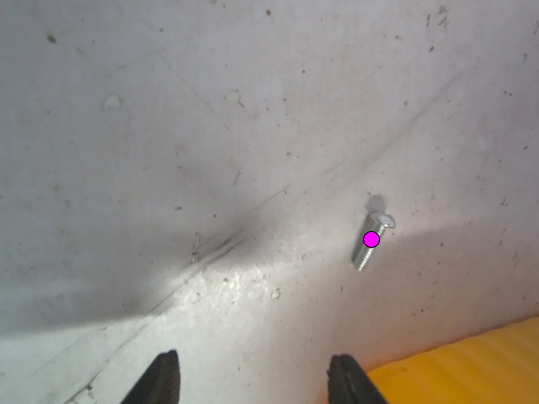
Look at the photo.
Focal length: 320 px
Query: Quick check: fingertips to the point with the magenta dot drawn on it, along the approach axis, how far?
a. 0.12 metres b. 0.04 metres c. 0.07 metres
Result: b. 0.04 metres
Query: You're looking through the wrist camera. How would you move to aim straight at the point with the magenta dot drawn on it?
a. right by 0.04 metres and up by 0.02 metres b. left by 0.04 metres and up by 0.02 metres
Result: a. right by 0.04 metres and up by 0.02 metres
